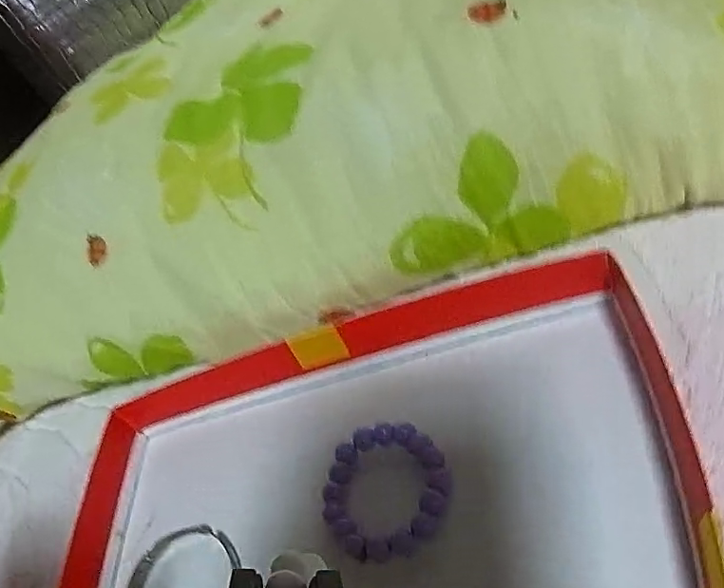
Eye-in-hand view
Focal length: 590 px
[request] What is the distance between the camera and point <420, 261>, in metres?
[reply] About 0.281 metres
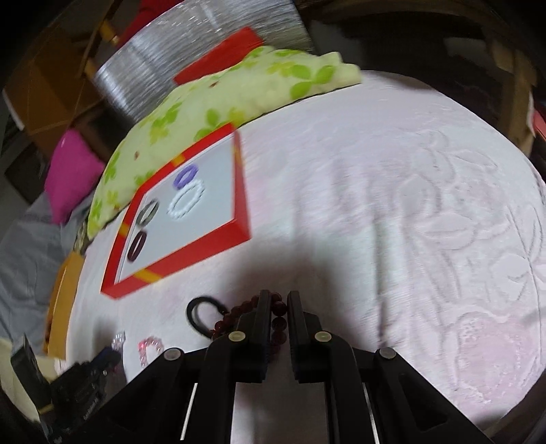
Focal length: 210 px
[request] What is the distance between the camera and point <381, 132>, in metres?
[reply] About 0.220 metres
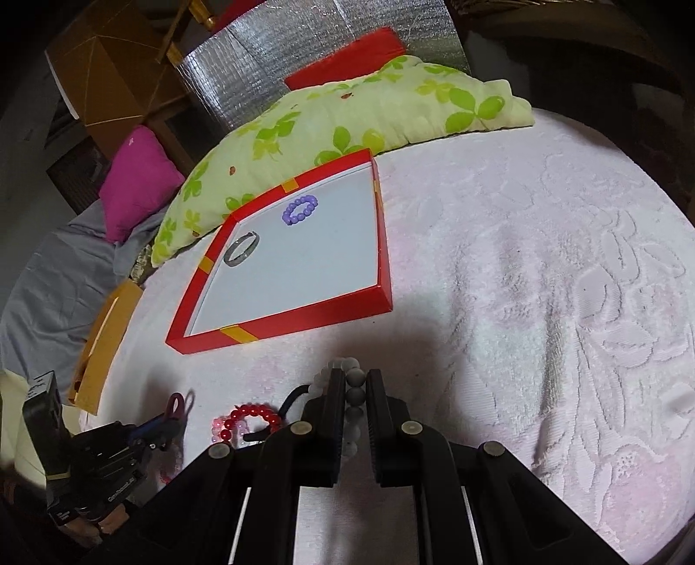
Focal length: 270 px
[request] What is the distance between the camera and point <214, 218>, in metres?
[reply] About 0.477 metres
